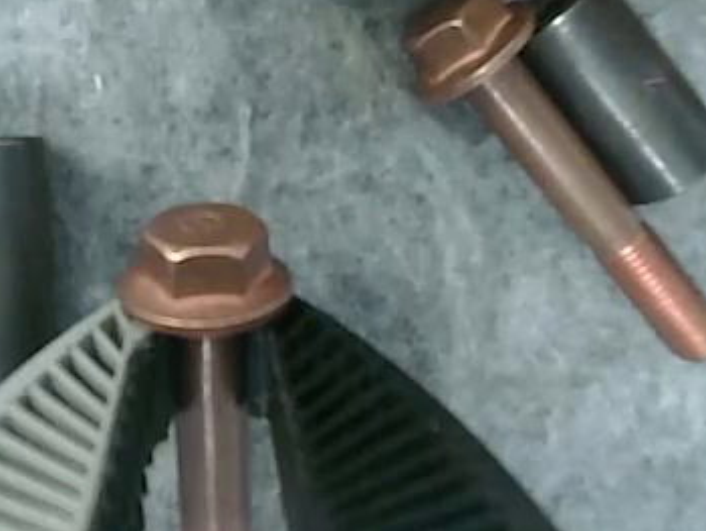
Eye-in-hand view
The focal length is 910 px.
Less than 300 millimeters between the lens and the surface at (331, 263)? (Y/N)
Y
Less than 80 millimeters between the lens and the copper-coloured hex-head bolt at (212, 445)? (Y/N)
N
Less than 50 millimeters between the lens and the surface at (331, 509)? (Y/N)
N
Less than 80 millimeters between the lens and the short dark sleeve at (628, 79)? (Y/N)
N
